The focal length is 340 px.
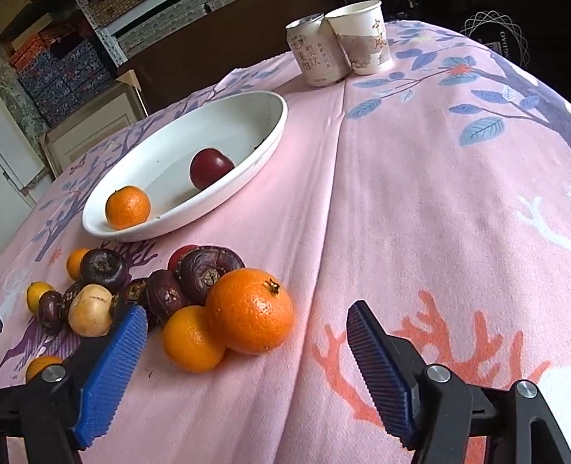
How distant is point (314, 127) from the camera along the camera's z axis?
0.329m

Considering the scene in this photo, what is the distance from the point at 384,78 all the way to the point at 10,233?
157.2 cm

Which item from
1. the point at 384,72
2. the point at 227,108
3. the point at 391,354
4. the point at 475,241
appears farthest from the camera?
the point at 227,108

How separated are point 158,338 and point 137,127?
1.845 ft

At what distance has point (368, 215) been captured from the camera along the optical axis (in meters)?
0.209

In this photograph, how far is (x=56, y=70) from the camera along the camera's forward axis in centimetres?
118.8

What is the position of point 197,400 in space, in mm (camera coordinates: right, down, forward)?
(-45, 91, 160)

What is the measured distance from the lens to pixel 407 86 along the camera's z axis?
0.305 metres

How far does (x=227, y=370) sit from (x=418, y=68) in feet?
1.141

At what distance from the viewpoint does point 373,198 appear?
0.716 feet

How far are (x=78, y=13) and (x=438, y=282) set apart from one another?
2.064 m

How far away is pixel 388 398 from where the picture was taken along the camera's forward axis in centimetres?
7.7

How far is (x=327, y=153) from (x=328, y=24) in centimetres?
20.4

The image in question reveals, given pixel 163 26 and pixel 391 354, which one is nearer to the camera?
pixel 391 354

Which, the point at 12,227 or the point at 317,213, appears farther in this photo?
the point at 12,227

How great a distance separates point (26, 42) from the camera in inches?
42.36

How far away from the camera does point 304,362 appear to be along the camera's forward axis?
155mm

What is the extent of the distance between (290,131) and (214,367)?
0.257 metres

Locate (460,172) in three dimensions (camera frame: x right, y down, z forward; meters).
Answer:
(0.116, -0.037, 0.196)

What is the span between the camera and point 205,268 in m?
0.199

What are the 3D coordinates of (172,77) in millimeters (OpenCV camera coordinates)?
(-429, -603, 1154)

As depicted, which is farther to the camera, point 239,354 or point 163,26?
point 163,26

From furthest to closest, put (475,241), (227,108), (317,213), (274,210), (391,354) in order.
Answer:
(227,108), (274,210), (317,213), (475,241), (391,354)
